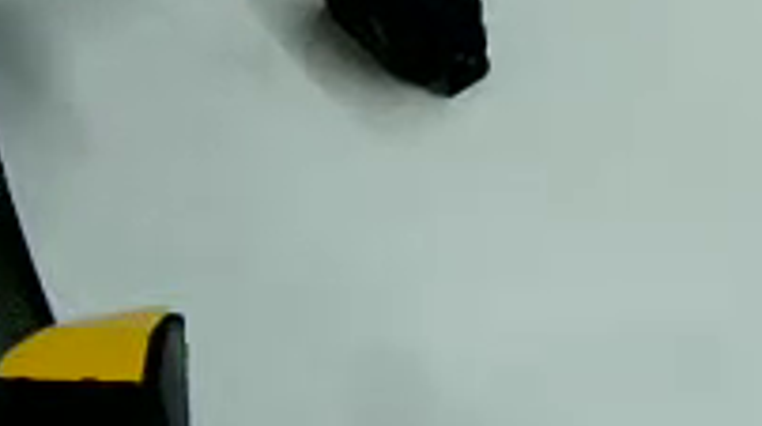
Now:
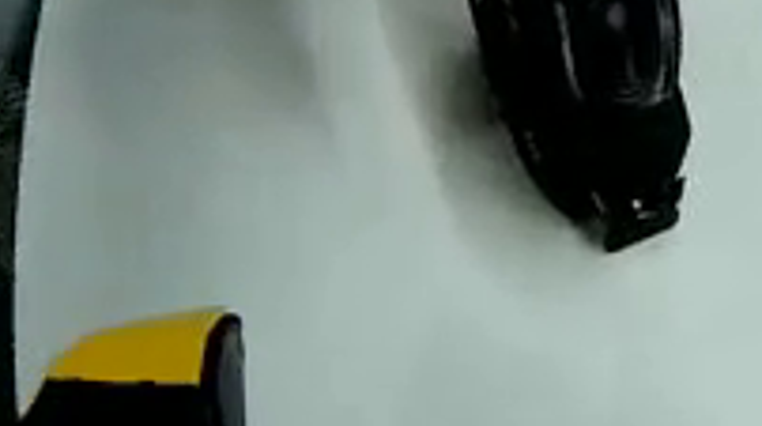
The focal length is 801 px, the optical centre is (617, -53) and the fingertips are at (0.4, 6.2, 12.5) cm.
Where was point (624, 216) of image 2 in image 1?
[454, 69]
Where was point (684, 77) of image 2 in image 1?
out of view
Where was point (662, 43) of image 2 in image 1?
out of view
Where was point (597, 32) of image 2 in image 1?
out of view
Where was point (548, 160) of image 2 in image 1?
[391, 43]
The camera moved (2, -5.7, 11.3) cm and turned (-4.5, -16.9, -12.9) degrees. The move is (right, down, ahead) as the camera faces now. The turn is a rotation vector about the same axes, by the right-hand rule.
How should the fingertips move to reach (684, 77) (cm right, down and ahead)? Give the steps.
Same point in image 1: out of view, so can't triangulate
Depth: about 27.2 cm
Right of the camera = (x - centre x) * depth / focal length = (684 - 617) * 27.2 / 801 = 2.3 cm
Down from the camera = (y - centre y) * depth / focal length = (77 - (-53)) * 27.2 / 801 = 4.4 cm
Offset = (right, down, depth) - fingertips = (2.3, 4.4, 27.2) - (0.4, 6.2, 12.5) = (1.9, -1.8, 14.7) cm
Would closing now pinch that exact spot? no
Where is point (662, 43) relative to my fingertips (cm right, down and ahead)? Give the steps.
Same point in image 1: out of view, so can't triangulate
Depth: about 20.1 cm
Right of the camera = (x - centre x) * depth / focal length = (662 - 617) * 20.1 / 801 = 1.1 cm
Down from the camera = (y - centre y) * depth / focal length = (43 - (-53)) * 20.1 / 801 = 2.4 cm
Offset = (right, down, depth) - fingertips = (1.1, 2.4, 20.1) - (0.4, 6.2, 12.5) = (0.7, -3.8, 7.6) cm
Would closing now pinch that exact spot? no
